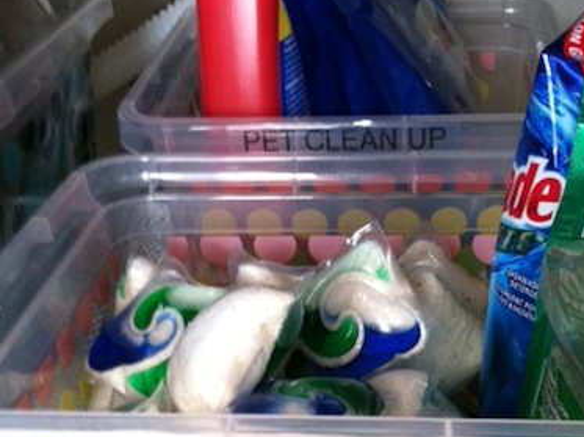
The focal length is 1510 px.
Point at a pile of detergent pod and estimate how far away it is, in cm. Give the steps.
Pixel: (298, 335)
Edge pixels: (91, 348), (483, 326)
Apparent size = sqrt((483 - 91)**2 + (348 - 326)**2) = 393 px
Physical size ~ 12.9 cm
Depth = focal length * physical size / apparent size = 1510 * 12.9 / 393 = 49.6 cm
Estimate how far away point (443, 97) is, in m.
0.627
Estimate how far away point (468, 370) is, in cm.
53.5
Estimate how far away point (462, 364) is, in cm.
53.3
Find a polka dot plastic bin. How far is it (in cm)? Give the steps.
Pixel: (492, 129)
Edge pixels: (119, 126), (533, 72)
Apparent size = sqrt((533 - 119)**2 + (126 - 72)**2) = 418 px
Physical size ~ 17.1 cm
Depth = focal length * physical size / apparent size = 1510 * 17.1 / 418 = 61.8 cm
